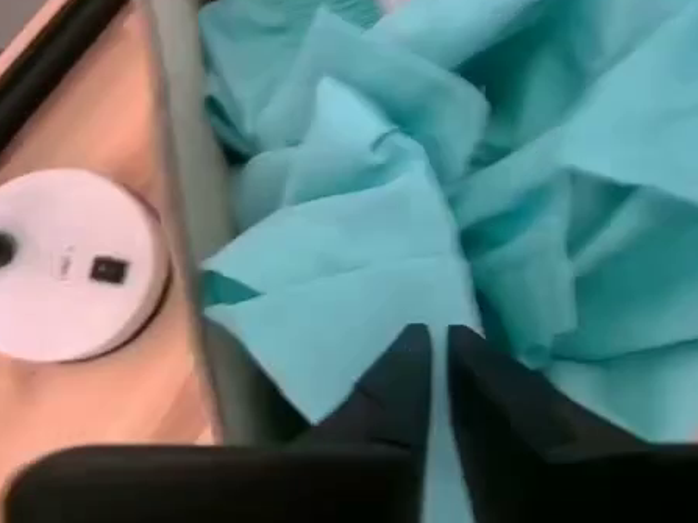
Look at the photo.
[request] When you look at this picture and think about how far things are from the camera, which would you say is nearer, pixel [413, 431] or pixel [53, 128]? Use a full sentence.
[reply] Of pixel [413, 431] and pixel [53, 128], the one in front from the camera's view is pixel [413, 431].
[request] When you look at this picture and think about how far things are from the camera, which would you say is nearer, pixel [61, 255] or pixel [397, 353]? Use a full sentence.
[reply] Of pixel [61, 255] and pixel [397, 353], the one in front from the camera's view is pixel [397, 353].
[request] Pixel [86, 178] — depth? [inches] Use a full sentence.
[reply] Pixel [86, 178] appears at a camera distance of 14.1 inches.
